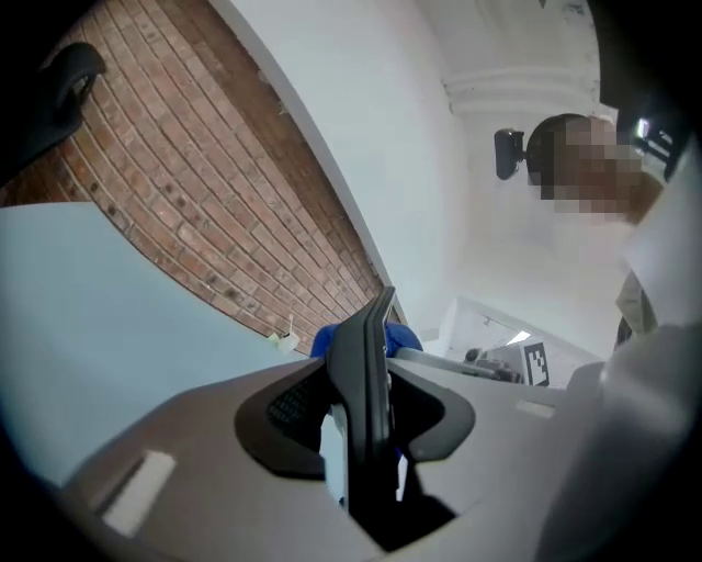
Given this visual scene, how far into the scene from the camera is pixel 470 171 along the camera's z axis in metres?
1.37

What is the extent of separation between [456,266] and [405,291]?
3.485 feet

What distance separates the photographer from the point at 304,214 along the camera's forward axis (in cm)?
65.0

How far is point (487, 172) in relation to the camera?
48.49 inches

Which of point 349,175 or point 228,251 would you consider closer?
point 228,251

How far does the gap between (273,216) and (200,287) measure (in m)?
0.37

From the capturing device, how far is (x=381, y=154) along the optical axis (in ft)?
2.02

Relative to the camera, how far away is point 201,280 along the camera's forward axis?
464 mm

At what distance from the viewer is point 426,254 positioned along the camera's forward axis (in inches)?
45.37

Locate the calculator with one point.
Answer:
(368, 379)

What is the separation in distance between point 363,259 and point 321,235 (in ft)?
1.08

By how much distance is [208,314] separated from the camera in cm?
45.9

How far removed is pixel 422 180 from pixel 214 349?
4.042ft

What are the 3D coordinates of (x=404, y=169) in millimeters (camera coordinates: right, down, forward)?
(274, -563, 735)

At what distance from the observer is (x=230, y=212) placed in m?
0.47

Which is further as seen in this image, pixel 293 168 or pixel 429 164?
pixel 429 164

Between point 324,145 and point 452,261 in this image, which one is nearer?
point 324,145

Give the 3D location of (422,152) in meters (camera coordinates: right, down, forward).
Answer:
(0.422, -0.746, 0.782)
